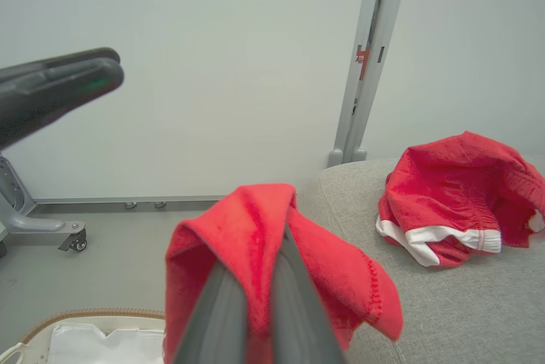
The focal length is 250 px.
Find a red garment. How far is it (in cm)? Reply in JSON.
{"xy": [469, 200], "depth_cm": 24.1}
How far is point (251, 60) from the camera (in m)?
0.57
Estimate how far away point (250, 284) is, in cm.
6.6
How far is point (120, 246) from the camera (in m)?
0.71
